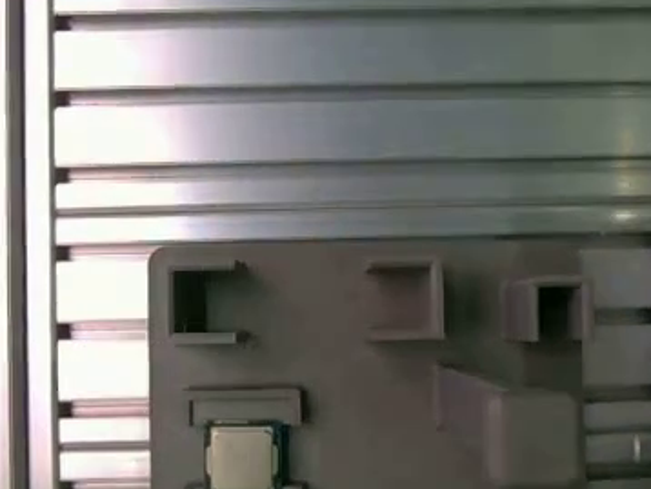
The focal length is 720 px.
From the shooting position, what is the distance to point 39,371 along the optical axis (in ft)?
1.185

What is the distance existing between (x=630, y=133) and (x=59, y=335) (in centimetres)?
31.5

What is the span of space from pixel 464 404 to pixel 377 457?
76mm

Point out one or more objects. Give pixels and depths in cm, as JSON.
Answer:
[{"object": "cpu", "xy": [242, 459], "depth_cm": 34.0}, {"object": "table", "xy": [375, 111], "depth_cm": 37.8}, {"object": "grey holder plate", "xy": [357, 366], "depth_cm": 35.9}]

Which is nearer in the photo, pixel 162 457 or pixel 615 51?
pixel 162 457

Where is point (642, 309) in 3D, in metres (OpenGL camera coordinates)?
(0.166, -0.034, -0.375)

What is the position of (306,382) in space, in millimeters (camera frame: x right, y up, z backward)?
(-10, -69, -357)

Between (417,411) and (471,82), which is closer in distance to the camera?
(417,411)

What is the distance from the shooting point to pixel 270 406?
347mm

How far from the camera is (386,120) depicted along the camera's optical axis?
378 mm

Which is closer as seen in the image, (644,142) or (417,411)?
(417,411)

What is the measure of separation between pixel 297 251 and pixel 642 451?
0.206 meters

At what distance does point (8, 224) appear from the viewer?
1.202 feet

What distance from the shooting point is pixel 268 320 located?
1.182 ft

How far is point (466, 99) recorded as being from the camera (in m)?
0.380

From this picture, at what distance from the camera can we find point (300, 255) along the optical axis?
364 millimetres

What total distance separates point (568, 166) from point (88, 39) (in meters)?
0.259

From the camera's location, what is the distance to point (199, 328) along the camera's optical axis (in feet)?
1.146
